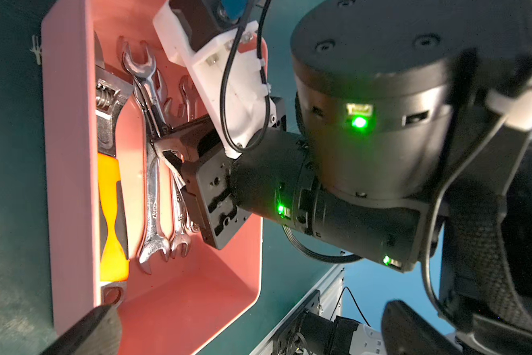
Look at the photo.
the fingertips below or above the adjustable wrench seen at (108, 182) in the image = below
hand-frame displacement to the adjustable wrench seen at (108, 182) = left by 10.8 cm, down by 2.9 cm, forward by 10.4 cm
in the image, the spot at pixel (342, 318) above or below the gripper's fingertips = below
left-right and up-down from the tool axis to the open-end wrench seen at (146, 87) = left by 9.0 cm, up by 2.2 cm
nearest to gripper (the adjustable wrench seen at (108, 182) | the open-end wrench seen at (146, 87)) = the adjustable wrench
